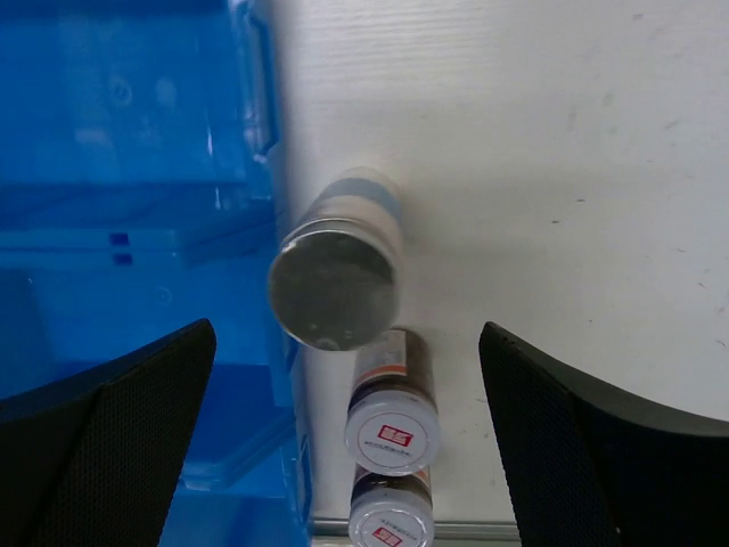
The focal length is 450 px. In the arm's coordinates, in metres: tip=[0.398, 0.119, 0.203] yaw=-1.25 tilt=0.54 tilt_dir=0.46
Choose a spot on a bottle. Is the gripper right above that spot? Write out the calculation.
Bottle: at (393, 427)
Spot straight below the gripper: (357, 289)
Error right in the image ~ 0.016 m
Error up in the image ~ -0.116 m
Image right, in the arm's axes = (cos(yaw), sin(yaw)) = (cos(-1.25), sin(-1.25)) = (0.315, -0.949)
Image up, in the arm's axes = (-sin(yaw), cos(yaw)) = (0.949, 0.315)
Move = error right * image right + error up * image up = 0.016 * (0.315, -0.949) + (-0.116) * (0.949, 0.315) = (-0.105, -0.052) m
Goal = tip + move = (0.398, 0.119) + (-0.105, -0.052) = (0.293, 0.067) m
Length of the move = sqrt((-0.105)**2 + (-0.052)**2) = 0.117 m
Lined up (within 0.02 m)? 0.117 >= 0.02, so no
